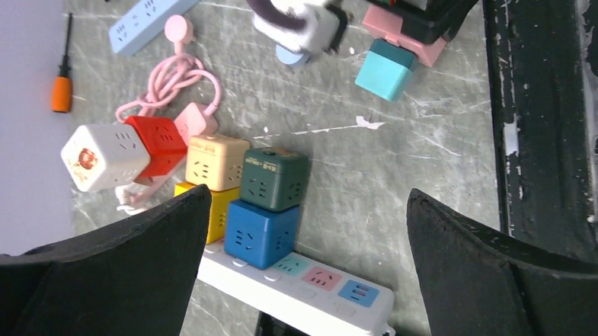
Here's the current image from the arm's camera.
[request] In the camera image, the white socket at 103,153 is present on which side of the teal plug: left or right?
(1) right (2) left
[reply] (2) left
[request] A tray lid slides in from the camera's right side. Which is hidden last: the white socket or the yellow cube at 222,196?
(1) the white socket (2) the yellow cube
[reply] (1) the white socket
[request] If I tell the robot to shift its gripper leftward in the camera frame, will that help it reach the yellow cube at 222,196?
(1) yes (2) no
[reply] (1) yes
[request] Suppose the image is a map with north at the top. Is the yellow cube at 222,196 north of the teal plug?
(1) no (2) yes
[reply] (1) no
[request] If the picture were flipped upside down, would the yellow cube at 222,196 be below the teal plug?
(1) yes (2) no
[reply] (2) no
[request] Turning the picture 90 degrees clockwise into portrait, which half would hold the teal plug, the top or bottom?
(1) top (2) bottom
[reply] (2) bottom
